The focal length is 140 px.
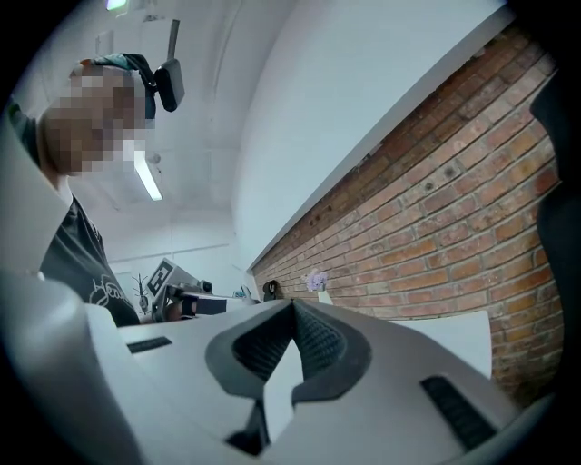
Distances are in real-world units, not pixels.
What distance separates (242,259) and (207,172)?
1814 mm

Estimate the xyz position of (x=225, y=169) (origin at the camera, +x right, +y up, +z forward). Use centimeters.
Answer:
(-125.7, 118.9, 229.9)

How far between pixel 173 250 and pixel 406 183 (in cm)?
366.4

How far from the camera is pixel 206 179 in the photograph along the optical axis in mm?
2337

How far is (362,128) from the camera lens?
14.71 inches

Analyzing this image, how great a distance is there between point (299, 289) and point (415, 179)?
1.147 metres

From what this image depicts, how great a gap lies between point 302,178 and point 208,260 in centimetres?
288.5

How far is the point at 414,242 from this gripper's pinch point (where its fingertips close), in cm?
54.1

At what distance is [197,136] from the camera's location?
1527mm

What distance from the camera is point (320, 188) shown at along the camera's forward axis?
63.8 centimetres

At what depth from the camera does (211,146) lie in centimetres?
178.0

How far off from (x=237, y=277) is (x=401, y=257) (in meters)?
2.995

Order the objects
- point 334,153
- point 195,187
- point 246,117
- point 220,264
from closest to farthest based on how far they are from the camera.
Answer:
1. point 334,153
2. point 246,117
3. point 195,187
4. point 220,264

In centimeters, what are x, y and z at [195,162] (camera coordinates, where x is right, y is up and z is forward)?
(-164.5, 119.9, 189.9)

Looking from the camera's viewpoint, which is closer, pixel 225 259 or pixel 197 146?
pixel 197 146

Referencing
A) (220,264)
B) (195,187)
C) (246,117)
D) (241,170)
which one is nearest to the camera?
(246,117)

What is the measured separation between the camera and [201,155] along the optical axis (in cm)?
184.1

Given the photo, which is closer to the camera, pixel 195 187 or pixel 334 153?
pixel 334 153

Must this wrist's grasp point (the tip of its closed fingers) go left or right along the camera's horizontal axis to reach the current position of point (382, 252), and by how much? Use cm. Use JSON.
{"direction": "right", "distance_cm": 39.1}

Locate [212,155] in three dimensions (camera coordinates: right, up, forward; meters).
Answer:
(-1.331, 1.287, 1.934)

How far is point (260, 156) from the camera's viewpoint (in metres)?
1.193

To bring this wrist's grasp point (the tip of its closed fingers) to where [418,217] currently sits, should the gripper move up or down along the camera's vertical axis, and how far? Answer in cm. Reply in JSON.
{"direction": "up", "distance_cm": 10.6}

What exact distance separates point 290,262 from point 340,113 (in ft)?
3.738

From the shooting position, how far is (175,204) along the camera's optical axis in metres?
2.605

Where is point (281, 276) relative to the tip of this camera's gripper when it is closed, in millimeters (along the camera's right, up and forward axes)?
(-111, -438, 1380)

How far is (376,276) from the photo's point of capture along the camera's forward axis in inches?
21.75

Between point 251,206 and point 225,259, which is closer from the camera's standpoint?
point 251,206
